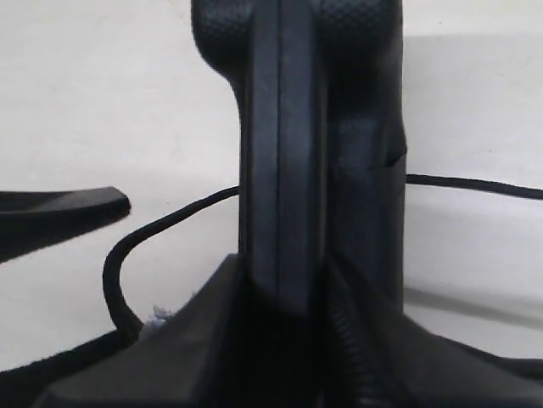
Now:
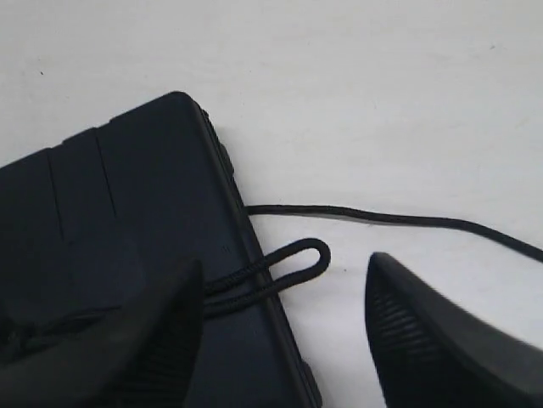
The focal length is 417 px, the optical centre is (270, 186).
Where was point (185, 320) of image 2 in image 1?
on the gripper
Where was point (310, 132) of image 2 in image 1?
[533, 63]
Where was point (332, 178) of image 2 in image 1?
out of view
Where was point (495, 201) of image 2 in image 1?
out of view
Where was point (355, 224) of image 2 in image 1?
out of view
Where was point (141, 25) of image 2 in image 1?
out of view
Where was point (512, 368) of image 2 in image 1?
on the gripper
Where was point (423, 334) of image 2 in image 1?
on the gripper
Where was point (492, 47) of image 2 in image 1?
out of view
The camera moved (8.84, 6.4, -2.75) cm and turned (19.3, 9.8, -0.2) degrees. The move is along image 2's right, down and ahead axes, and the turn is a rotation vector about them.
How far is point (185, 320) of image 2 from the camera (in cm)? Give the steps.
Match in image 1: it moves with the camera, so can't triangulate
Estimated depth ≈ 9.9 cm
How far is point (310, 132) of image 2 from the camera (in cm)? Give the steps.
Match in image 1: (533, 63)
Lens distortion: small
With the camera's turn undone = (533, 63) rotated by (-19.3, -9.8, 0.2) degrees = (435, 212)
Shift in x = 435 − 310 = 125 px
Pixels from centre = 435 − 270 = 165 px
Depth = (focal length × move right − pixels from centre × move ahead) / shift = (417 × 8.84 − 165 × (-2.75)) / 125 = (3686.28 − (-453.75)) / 125 = 4140.03 / 125 = 33.1 cm
